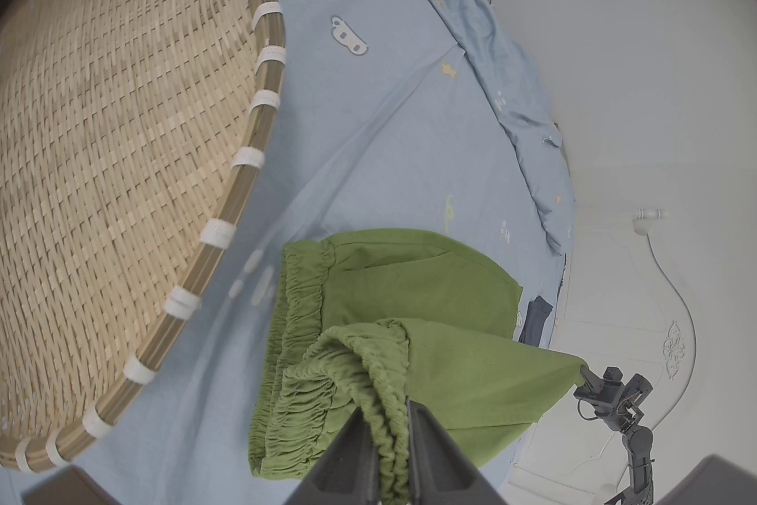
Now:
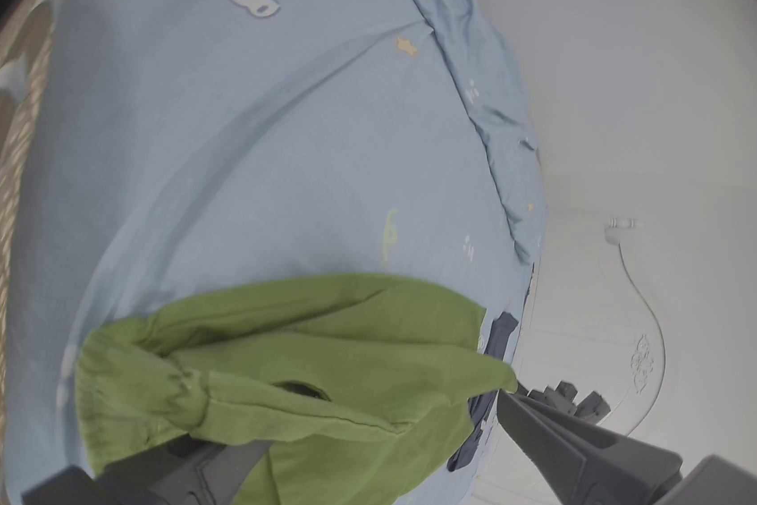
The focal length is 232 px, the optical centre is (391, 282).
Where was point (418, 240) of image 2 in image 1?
[467, 220]
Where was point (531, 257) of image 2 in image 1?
[562, 247]
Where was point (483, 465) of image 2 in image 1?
[521, 451]
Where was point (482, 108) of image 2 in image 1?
[509, 114]
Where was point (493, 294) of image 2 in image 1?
[528, 277]
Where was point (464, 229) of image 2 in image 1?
[501, 215]
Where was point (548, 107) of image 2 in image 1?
[570, 104]
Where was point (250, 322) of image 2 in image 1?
[377, 251]
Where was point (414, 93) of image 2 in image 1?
[457, 107]
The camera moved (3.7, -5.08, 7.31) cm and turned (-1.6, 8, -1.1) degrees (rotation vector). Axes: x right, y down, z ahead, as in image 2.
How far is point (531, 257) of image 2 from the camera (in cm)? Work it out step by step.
In image 1: (562, 247)
Lens distortion: too large to triangulate
Estimated depth ≈ 71.6 cm
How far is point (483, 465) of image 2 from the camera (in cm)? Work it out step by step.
In image 1: (521, 451)
Lens distortion: too large to triangulate
Estimated depth ≈ 74.8 cm
